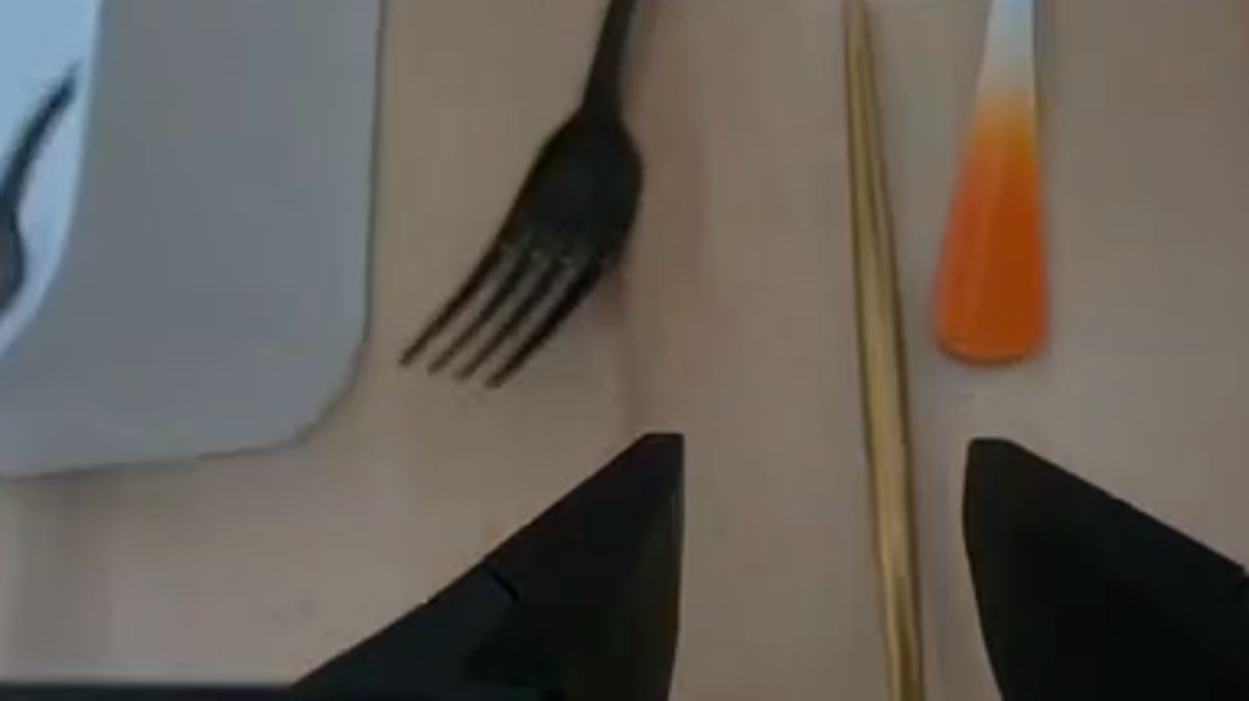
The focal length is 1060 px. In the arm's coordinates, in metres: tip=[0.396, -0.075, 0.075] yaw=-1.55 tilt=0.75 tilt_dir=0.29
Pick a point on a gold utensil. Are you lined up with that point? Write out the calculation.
Gold utensil: at (895, 467)
Where the gripper would land if lowered vertically: (919, 588)
Gap right in the image ≈ -0.003 m
Gap up in the image ≈ 0.021 m
Image right, in the arm's axes = (cos(yaw), sin(yaw)) = (cos(-1.55), sin(-1.55)) = (0.021, -1.000)
Image up, in the arm's axes = (-sin(yaw), cos(yaw)) = (1.000, 0.021)
Move = gap right × image right + gap up × image up = -0.003 × (0.021, -1.000) + 0.021 × (1.000, 0.021) = (0.021, 0.003) m
New position = tip + move = (0.396, -0.075) + (0.021, 0.003) = (0.417, -0.072) m
Length of the move = √(0.021² + 0.003²) = 0.021 m
Lined up (within 0.02 m)? 0.021 ≥ 0.02, so no
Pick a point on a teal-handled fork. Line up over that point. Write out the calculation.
Teal-handled fork: at (562, 236)
Where the gripper would land if lowered vertically: (919, 588)
Gap right in the image ≈ -0.067 m
Gap up in the image ≈ 0.069 m
Image right, in the arm's axes = (cos(yaw), sin(yaw)) = (cos(-1.55), sin(-1.55)) = (0.021, -1.000)
Image up, in the arm's axes = (-sin(yaw), cos(yaw)) = (1.000, 0.021)
Move = gap right × image right + gap up × image up = -0.067 × (0.021, -1.000) + 0.069 × (1.000, 0.021) = (0.068, 0.068) m
New position = tip + move = (0.396, -0.075) + (0.068, 0.068) = (0.464, -0.007) m
Length of the move = √(0.068² + 0.068²) = 0.096 m
Lined up already (within 0.02 m)? 0.096 ≥ 0.02, so no
